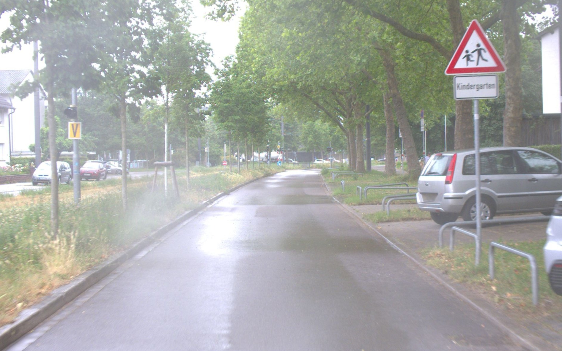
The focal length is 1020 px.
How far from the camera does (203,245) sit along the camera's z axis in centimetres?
1729

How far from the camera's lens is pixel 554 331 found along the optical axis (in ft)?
29.7

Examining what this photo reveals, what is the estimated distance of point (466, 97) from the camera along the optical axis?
1392 cm

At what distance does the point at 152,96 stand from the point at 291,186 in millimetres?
7378

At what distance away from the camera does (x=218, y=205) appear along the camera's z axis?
1194 inches

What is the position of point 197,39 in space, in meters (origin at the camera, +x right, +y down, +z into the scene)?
(-2.92, -4.74, 35.64)

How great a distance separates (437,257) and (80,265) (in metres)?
5.31

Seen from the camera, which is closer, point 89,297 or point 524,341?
point 524,341

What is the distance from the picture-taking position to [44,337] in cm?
875

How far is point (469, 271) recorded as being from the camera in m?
12.9

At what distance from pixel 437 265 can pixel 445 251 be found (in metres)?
0.78

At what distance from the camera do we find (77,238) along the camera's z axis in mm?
14475

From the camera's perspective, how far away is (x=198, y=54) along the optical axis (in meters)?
29.9

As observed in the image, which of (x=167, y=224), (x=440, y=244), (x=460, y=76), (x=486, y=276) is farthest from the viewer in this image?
(x=167, y=224)

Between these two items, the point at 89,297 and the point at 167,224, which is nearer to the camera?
the point at 89,297

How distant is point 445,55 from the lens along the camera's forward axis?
45.7 feet

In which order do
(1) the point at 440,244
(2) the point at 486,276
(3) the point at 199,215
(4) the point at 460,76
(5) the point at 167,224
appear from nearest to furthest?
(2) the point at 486,276, (4) the point at 460,76, (1) the point at 440,244, (5) the point at 167,224, (3) the point at 199,215

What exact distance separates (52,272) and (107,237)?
3134 millimetres

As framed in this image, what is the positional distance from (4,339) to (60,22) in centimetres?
797

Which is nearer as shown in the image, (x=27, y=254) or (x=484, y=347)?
(x=484, y=347)

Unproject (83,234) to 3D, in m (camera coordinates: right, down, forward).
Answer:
(-2.80, 0.83, 14.47)

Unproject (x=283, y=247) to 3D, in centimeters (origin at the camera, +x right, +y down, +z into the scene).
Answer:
(5, 120, 1702)

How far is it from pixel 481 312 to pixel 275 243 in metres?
7.67
